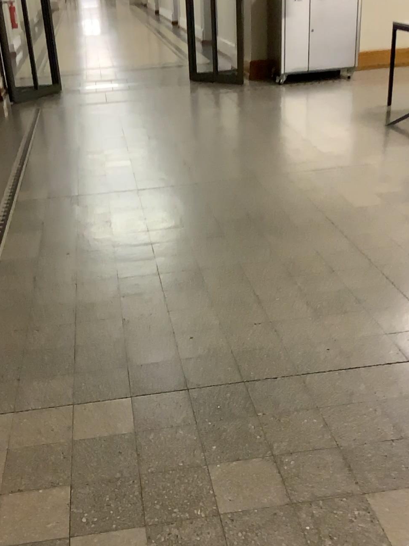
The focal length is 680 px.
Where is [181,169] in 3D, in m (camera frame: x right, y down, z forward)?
(-0.16, -0.72, 4.75)

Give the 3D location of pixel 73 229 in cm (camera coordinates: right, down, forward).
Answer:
(-74, -24, 382)

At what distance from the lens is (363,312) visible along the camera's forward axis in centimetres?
277

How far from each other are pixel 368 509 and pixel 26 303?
1.81m

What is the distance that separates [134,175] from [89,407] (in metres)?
2.64

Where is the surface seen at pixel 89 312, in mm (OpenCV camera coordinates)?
(-497, 171, 2909)

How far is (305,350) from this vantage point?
8.31ft

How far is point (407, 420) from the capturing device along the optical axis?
2.12 metres

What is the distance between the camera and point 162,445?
208cm

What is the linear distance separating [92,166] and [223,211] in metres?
1.38

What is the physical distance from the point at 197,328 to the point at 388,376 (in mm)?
777

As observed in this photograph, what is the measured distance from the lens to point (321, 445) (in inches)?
80.2

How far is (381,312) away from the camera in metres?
2.77

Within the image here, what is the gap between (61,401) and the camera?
7.61 feet

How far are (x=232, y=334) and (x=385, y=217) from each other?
1487mm

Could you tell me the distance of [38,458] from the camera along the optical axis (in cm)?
204

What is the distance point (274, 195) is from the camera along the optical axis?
4.18 meters
